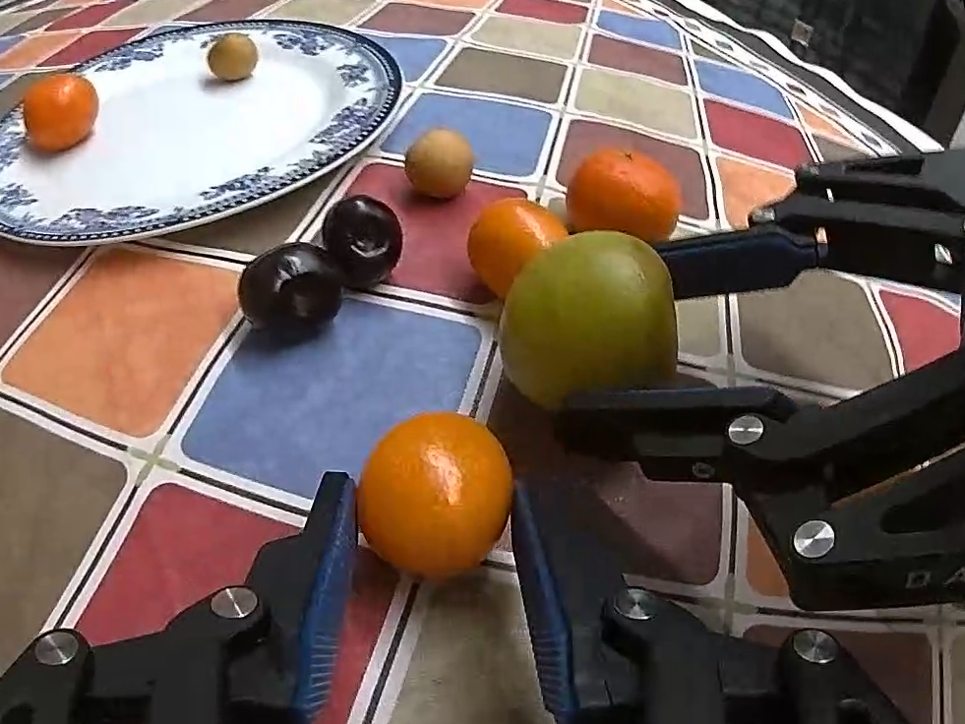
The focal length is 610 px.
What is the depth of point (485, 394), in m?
0.17
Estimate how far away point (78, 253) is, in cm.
19.9
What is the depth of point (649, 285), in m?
0.13
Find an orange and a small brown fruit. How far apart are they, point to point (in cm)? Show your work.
Orange: pixel (437, 494), depth ≈ 11.1 cm
Small brown fruit: pixel (232, 56), depth ≈ 27.6 cm
Offset across the image ≈ 20.4 cm
Depth offset = 27.6 − 11.1 = 16.5 cm
Distance = √(offset across the image² + depth offset²) = √(20.4² + 16.5²) = 26.2 cm
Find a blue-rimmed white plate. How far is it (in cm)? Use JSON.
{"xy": [186, 133], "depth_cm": 25.2}
